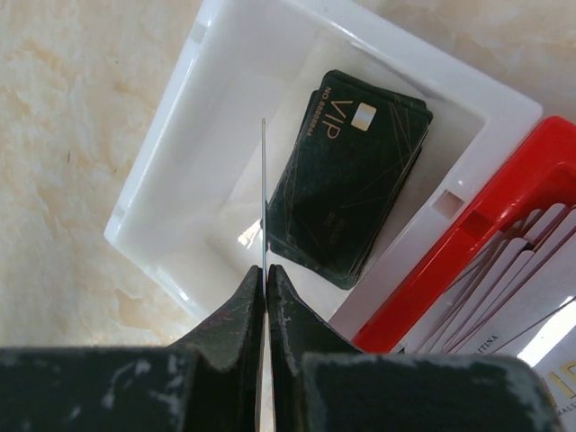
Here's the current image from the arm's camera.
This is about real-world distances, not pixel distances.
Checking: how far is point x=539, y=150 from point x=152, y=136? 14.1 cm
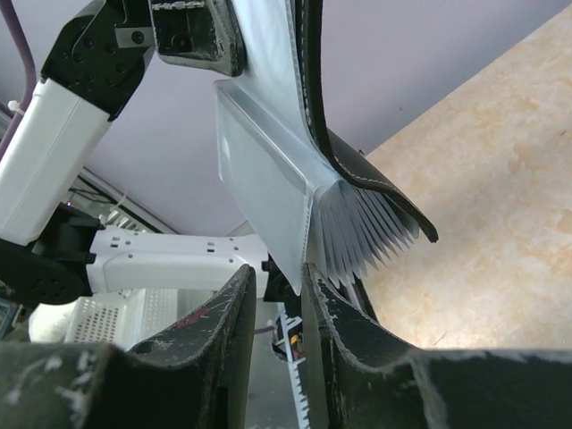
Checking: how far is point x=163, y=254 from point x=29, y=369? 41.0 cm
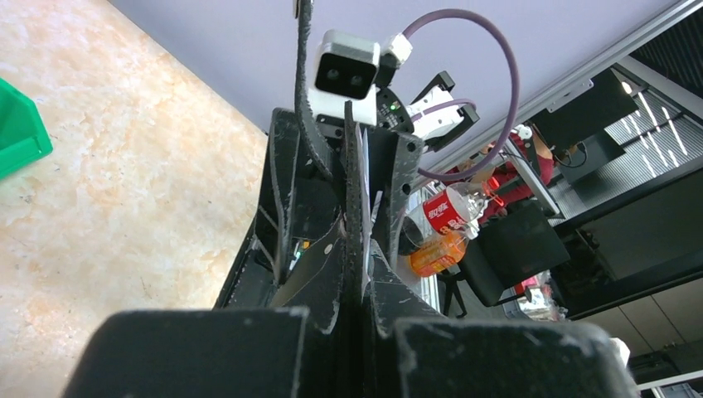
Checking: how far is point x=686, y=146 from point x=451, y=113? 510.2 cm
